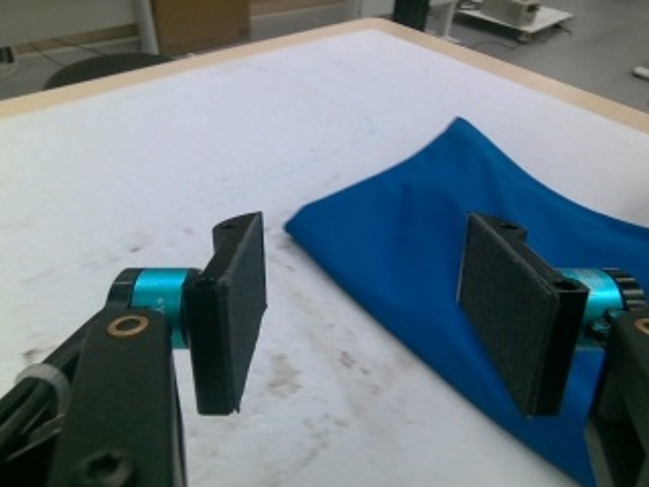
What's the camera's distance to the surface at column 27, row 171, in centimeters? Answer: Approximately 30.5cm.
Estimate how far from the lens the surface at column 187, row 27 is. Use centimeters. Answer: Looks like 211.9cm.
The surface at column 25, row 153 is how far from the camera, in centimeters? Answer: Roughly 32.2cm from the viewpoint.
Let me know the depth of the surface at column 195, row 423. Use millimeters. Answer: Its depth is about 183mm.
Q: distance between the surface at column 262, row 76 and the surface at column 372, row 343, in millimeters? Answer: Around 326mm.
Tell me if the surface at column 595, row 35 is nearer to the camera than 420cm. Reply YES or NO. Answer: YES
